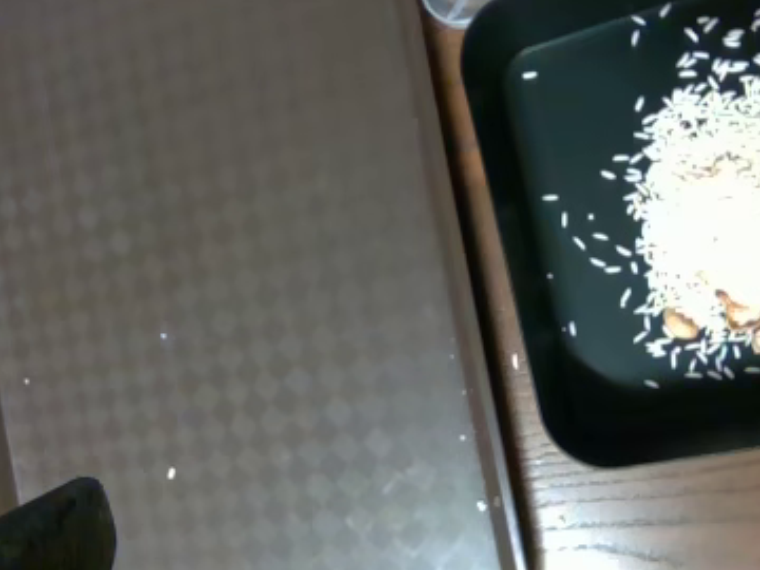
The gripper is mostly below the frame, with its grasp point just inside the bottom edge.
**Question:** What is the forward (approach-axis) distance from the jaw tips to the brown tray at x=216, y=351?
Options: 12.1 cm | 3.3 cm | 6.3 cm | 23.0 cm
**Answer:** 23.0 cm

**Question:** How far left or right should I steer the arm to line up with the brown tray?
Options: left 11.5 cm | right 11.5 cm
**Answer:** left 11.5 cm

